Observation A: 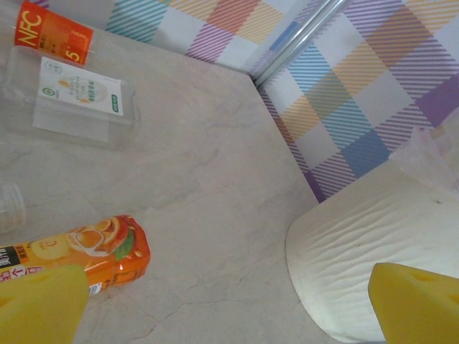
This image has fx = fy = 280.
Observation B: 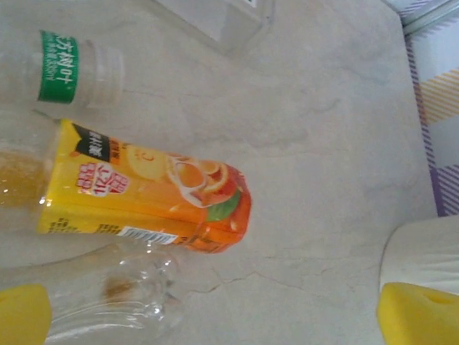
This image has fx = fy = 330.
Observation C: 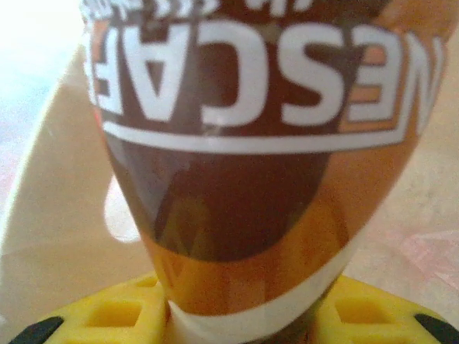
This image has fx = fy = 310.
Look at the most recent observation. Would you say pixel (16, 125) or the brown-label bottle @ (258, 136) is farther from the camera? pixel (16, 125)
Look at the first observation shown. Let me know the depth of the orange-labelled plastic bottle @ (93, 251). 22.6 cm
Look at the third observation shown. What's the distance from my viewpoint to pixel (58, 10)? 45.9 cm
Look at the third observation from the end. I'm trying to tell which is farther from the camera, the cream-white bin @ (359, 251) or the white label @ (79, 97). the cream-white bin
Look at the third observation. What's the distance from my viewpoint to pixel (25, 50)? 47.7 cm
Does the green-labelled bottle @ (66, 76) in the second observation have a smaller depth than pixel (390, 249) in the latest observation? yes
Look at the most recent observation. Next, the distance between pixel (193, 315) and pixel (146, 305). 1.2 cm
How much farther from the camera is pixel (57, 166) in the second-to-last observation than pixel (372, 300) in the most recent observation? 8.1 cm
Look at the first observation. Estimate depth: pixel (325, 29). 66.8 cm
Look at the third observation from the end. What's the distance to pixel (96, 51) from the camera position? 44.0 cm
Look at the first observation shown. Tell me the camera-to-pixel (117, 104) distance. 33.8 cm
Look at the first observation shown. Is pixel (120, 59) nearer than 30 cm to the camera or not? no
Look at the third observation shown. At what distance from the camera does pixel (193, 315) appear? 6.5 cm
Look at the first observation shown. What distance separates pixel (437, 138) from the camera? 32.8 cm
